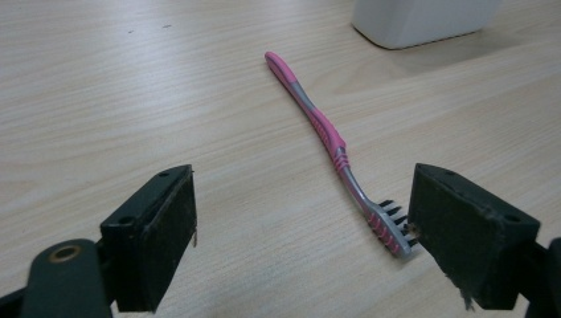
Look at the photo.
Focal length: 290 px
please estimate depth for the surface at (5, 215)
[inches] About 5.5 inches
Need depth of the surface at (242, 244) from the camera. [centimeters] About 14.0 centimeters
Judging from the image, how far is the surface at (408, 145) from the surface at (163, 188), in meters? About 0.164 meters
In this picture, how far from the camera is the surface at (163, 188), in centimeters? About 8.0 centimeters
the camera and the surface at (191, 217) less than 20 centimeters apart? Yes
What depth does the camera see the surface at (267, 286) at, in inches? About 5.1 inches
